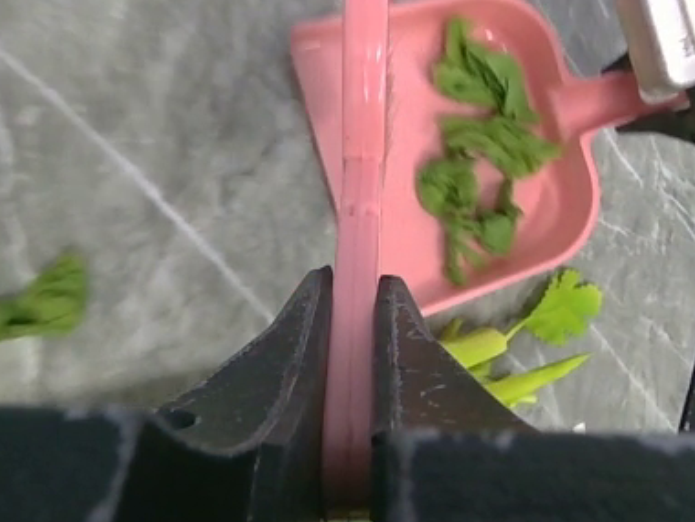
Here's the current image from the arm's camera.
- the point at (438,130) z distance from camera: 14.0 in.
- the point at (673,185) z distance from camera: 17.0 in.
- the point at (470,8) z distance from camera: 13.5 in.
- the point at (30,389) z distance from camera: 11.4 in.
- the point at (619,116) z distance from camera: 13.7 in.
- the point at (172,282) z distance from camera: 12.2 in.
